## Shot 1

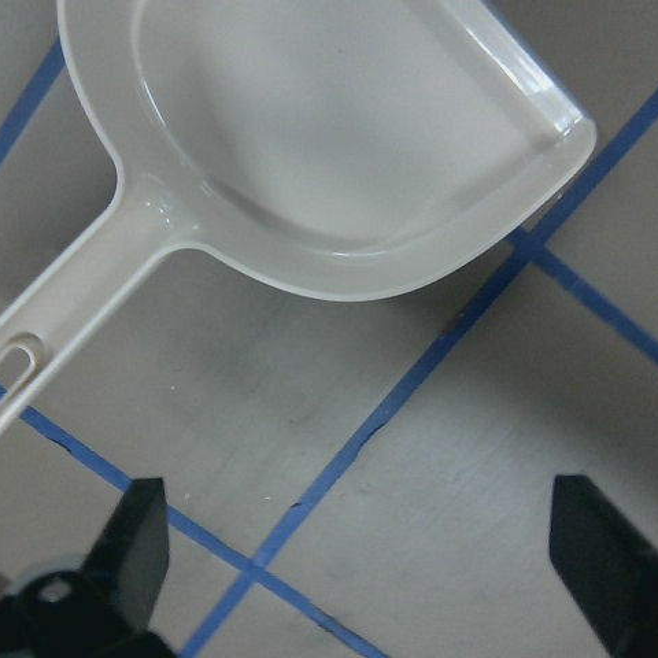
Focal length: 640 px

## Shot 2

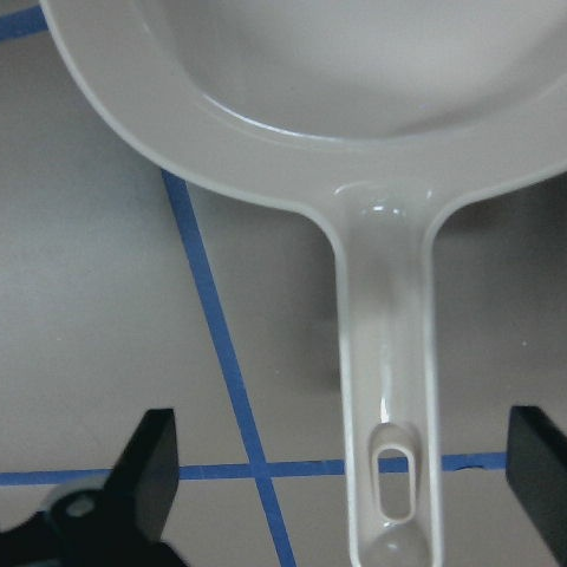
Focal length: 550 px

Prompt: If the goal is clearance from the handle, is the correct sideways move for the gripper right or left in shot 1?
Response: right

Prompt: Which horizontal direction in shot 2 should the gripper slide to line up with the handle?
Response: right

